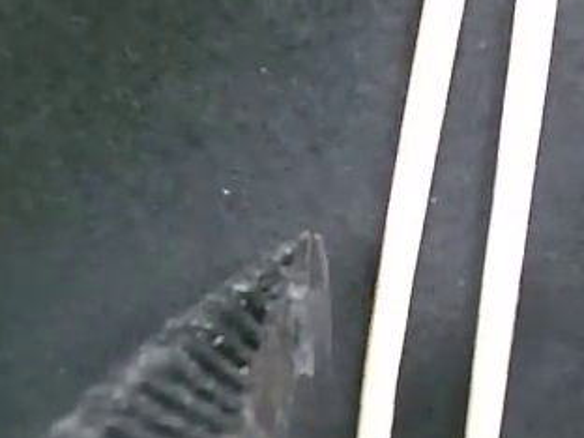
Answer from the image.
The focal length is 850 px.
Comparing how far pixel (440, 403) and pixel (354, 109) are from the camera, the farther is pixel (440, 403).
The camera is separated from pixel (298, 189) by 14 cm.
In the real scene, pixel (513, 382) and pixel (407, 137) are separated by 5 cm, point to point.
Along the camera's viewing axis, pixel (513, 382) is 15 cm out.
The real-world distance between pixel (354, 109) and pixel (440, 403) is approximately 6 cm.
